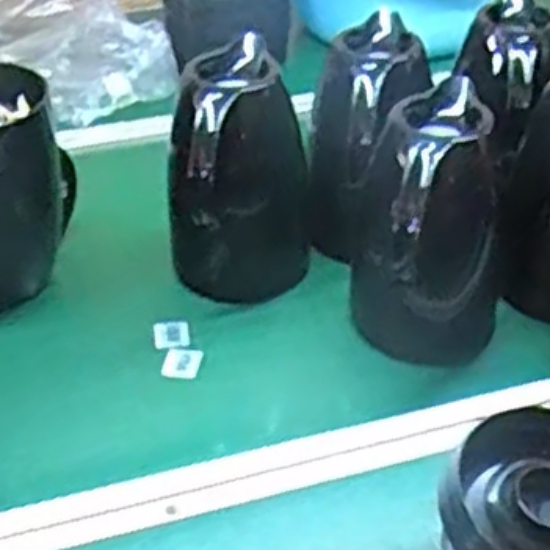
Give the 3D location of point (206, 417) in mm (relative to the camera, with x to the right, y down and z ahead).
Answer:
(-54, 113, 782)

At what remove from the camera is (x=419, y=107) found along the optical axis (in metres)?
0.79

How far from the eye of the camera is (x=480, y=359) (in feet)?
2.74

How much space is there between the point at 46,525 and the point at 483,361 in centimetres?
38.0

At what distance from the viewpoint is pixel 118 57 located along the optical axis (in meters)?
1.18

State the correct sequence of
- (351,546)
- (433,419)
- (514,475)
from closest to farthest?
(514,475) < (351,546) < (433,419)

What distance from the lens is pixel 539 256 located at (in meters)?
0.82

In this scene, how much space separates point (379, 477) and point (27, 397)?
0.29 m

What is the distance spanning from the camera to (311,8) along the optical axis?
127.8cm

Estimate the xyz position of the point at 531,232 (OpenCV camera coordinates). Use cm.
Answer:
(21.3, -3.5, 81.7)

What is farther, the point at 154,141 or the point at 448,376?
the point at 154,141

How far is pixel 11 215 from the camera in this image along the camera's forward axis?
90.4 cm

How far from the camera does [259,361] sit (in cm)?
84.2

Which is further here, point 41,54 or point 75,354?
point 41,54

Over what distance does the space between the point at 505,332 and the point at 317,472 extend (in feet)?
0.71

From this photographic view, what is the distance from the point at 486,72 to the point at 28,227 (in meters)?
0.45

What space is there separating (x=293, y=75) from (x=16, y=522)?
2.660ft

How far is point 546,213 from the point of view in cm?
81.5

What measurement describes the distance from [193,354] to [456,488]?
0.978 feet

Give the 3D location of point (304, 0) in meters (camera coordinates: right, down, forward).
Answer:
(0.038, -0.347, 1.271)

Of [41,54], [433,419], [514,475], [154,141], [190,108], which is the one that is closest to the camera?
[514,475]

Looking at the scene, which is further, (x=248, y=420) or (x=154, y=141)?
(x=154, y=141)

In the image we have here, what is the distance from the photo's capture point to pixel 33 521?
70.0 cm
